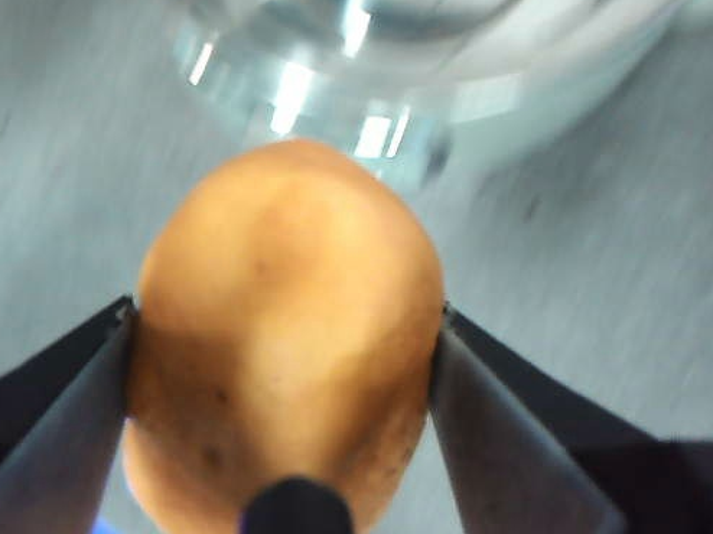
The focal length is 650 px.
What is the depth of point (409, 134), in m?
0.239
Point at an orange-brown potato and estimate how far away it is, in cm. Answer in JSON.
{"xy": [292, 293], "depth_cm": 9.8}
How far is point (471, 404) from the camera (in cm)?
10.8
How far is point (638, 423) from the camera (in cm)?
31.4
